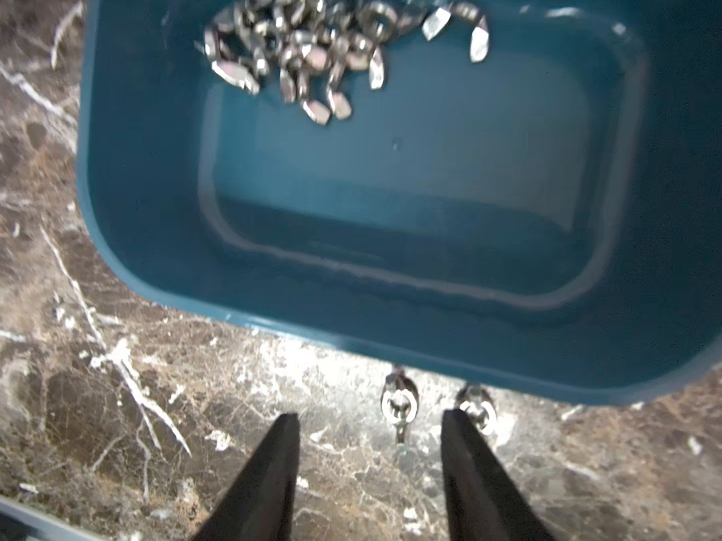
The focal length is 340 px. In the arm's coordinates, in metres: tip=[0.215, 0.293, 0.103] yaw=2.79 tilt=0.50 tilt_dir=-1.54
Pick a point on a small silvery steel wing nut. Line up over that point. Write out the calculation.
Small silvery steel wing nut: pixel (479, 35)
Going straight down, the gripper lands at: (399, 340)
Error right in the picture ≈ 0.040 m
Error up in the picture ≈ 0.144 m
Picture right, in the arm's axes = (cos(yaw), sin(yaw)) = (cos(2.79), sin(2.79)) = (-0.939, 0.344)
Picture up, in the arm's axes = (-sin(yaw), cos(yaw)) = (-0.344, -0.939)
Move = error right × picture right + error up × picture up = 0.040 × (-0.939, 0.344) + 0.144 × (-0.344, -0.939) = (-0.087, -0.121) m
Goal = tip + move = (0.215, 0.293) + (-0.087, -0.121) = (0.128, 0.172) m
Distance to move = √((-0.087)² + (-0.121)²) = 0.149 m
Lined up to begin with (within 0.02 m)? 0.149 ≥ 0.02, so no
